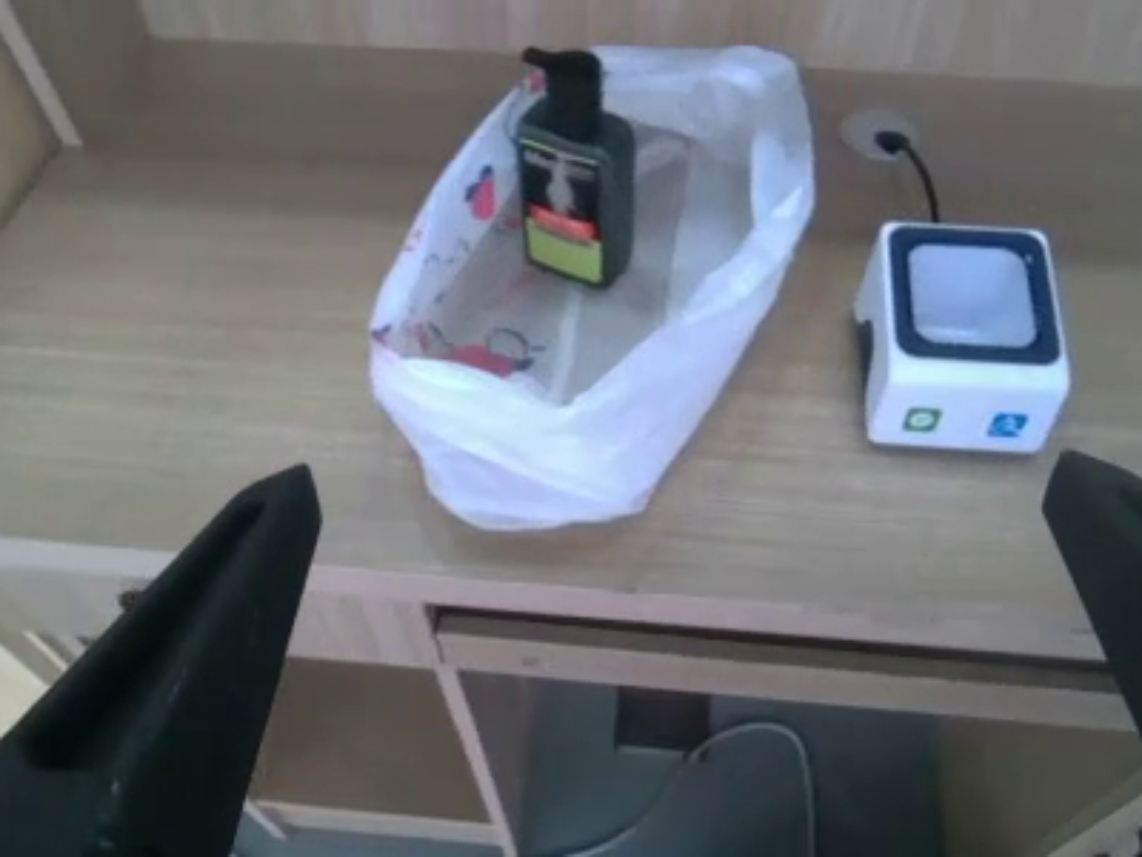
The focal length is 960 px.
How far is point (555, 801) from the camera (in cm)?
114.8
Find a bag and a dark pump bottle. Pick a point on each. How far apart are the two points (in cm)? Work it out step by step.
Bag: at (506, 427), depth ~ 43.3 cm
Dark pump bottle: at (575, 141), depth ~ 52.3 cm
Offset in the image plane ~ 17.0 cm
Depth offset = 52.3 - 43.3 = 9.0 cm
Straight-line distance = sqrt(offset in the image plane**2 + depth offset**2) = sqrt(17.0**2 + 9.0**2) = 19.2 cm
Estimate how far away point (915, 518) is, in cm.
50.4
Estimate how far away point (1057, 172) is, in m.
0.666
